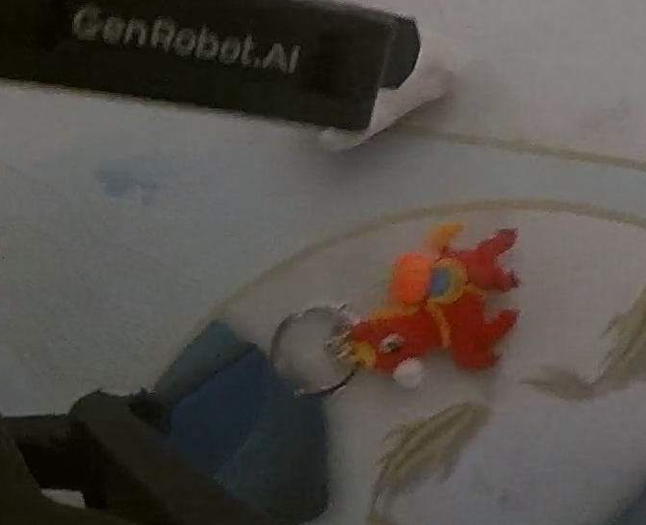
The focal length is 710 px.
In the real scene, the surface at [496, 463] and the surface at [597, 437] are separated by 2.9cm, point to point.
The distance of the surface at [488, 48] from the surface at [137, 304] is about 15.9cm.
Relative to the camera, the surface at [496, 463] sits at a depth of 18.7cm.
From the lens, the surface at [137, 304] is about 24.5cm away.
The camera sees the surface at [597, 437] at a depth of 18.2cm.
